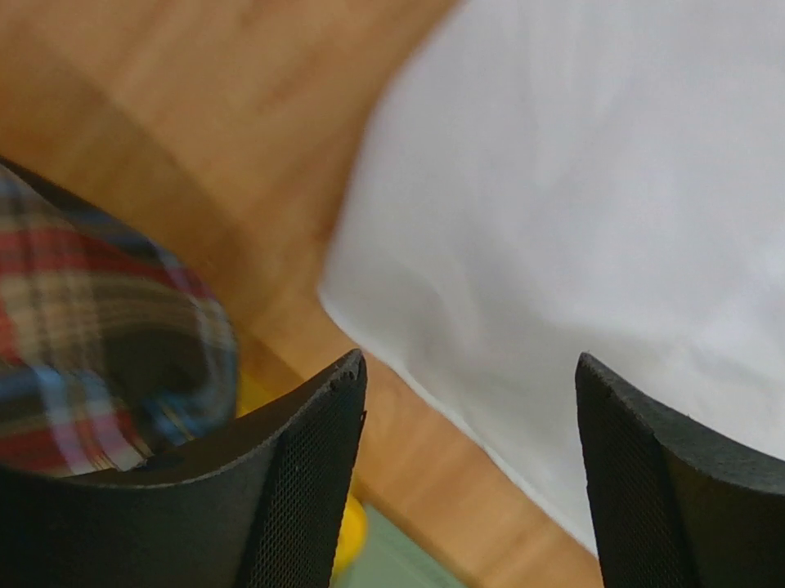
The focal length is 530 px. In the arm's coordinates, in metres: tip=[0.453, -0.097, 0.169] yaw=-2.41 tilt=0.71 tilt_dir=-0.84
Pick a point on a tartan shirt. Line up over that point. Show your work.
Tartan shirt: at (88, 340)
Spot straight below the gripper: (470, 286)
Gap right in the image ≈ -0.130 m
Gap up in the image ≈ -0.001 m
Image right, in the arm's axes = (cos(yaw), sin(yaw)) = (cos(-2.41), sin(-2.41)) = (-0.744, -0.668)
Image up, in the arm's axes = (-sin(yaw), cos(yaw)) = (0.668, -0.744)
Move = gap right * image right + gap up * image up = -0.130 * (-0.744, -0.668) + (-0.001) * (0.668, -0.744) = (0.096, 0.088) m
Goal = tip + move = (0.453, -0.097) + (0.096, 0.088) = (0.549, -0.009) m
Length of the move = sqrt(0.096^2 + 0.088^2) = 0.130 m
Lined up before the move (within 0.02 m)? 0.130 >= 0.02, so no
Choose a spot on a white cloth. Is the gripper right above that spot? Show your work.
White cloth: at (670, 184)
Spot straight below the gripper: (470, 286)
Gap right in the image ≈ 0.108 m
Gap up in the image ≈ 0.059 m
Image right, in the arm's axes = (cos(yaw), sin(yaw)) = (cos(-2.41), sin(-2.41)) = (-0.744, -0.668)
Image up, in the arm's axes = (-sin(yaw), cos(yaw)) = (0.668, -0.744)
Move = gap right * image right + gap up * image up = 0.108 * (-0.744, -0.668) + 0.059 * (0.668, -0.744) = (-0.041, -0.116) m
Goal = tip + move = (0.453, -0.097) + (-0.041, -0.116) = (0.412, -0.213) m
Length of the move = sqrt((-0.041)^2 + (-0.116)^2) = 0.123 m
Lined up (within 0.02 m)? 0.123 >= 0.02, so no
